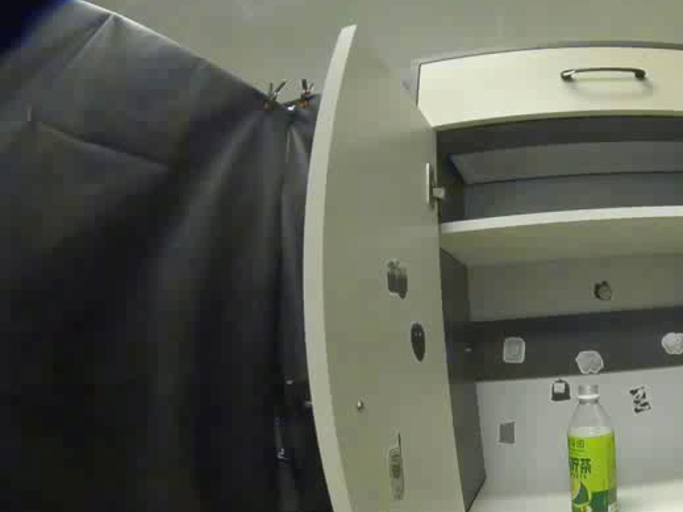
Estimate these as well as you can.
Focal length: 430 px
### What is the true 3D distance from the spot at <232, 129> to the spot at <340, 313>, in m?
0.80

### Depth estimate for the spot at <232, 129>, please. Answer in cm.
92

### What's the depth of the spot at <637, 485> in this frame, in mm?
430

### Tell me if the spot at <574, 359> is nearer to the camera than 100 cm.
yep

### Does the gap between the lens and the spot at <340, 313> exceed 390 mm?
nope

